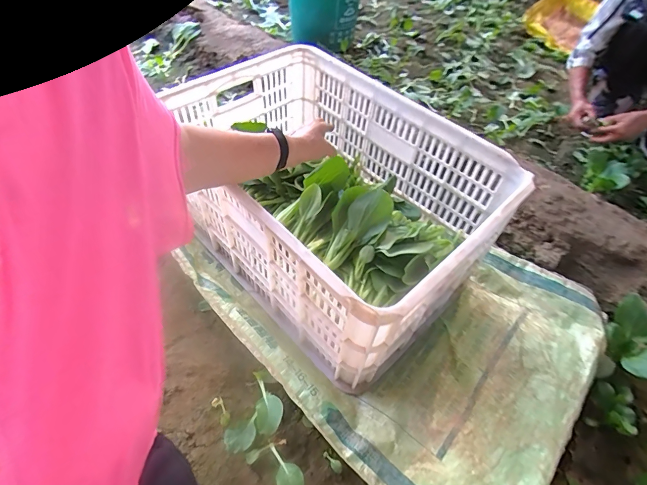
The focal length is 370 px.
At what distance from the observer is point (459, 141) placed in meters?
0.68

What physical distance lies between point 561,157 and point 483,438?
102.8 cm

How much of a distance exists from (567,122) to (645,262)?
642mm

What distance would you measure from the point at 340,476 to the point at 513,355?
36.6cm

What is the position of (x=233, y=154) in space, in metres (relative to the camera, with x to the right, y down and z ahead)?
(-0.147, -0.144, 0.607)

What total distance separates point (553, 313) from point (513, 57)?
1.40 metres

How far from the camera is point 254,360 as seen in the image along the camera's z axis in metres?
0.71

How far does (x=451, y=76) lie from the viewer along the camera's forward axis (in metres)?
1.52

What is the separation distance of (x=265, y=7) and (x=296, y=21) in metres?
0.46

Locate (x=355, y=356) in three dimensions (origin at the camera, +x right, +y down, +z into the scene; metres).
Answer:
(0.048, 0.172, 0.562)

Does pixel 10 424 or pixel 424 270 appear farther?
pixel 424 270

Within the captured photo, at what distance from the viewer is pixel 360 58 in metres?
1.62

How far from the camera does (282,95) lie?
91.4 cm

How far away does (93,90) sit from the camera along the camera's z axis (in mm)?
220

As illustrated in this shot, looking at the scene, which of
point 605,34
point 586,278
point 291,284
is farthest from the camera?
point 605,34

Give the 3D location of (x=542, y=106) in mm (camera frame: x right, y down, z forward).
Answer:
(809, -504, 1376)

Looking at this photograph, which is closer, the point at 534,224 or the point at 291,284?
the point at 291,284

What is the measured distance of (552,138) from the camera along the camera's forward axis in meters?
1.23

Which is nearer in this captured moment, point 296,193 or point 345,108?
point 296,193

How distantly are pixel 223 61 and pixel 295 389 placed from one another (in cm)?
117.4

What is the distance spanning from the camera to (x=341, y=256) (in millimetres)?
680

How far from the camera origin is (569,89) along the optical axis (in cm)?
133.6

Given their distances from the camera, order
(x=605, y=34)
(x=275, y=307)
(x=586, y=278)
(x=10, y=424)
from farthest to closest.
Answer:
1. (x=605, y=34)
2. (x=586, y=278)
3. (x=275, y=307)
4. (x=10, y=424)
